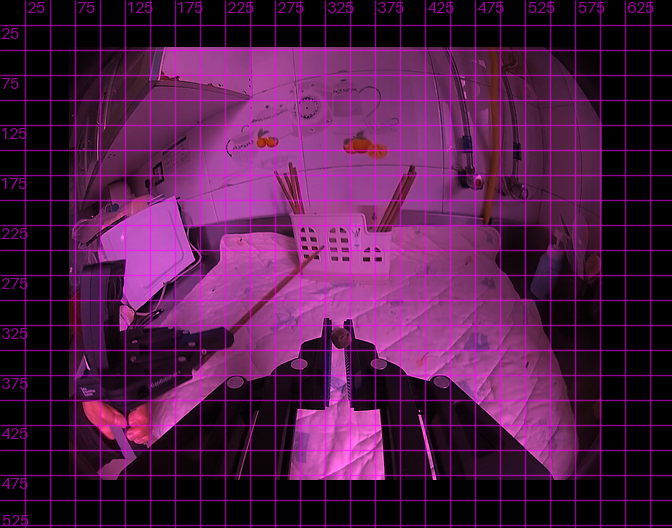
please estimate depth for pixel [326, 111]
approximately 36.4 cm
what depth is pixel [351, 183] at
approximately 45.0 cm
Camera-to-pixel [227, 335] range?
approximately 18.3 cm
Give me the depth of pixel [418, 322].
approximately 29.9 cm
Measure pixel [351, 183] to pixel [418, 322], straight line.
approximately 33.9 cm
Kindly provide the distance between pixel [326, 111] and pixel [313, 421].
approximately 56.6 cm
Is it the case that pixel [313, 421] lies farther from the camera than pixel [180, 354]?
yes
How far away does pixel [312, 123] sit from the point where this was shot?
approximately 38.5 cm
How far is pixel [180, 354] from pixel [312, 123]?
approximately 50.0 cm
